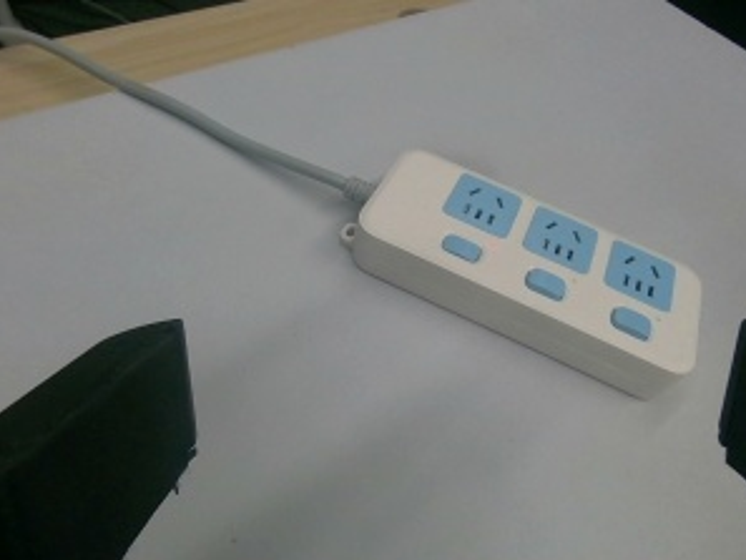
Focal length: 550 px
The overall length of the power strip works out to 16.3 cm.
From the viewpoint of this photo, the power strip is 25.2 cm away.
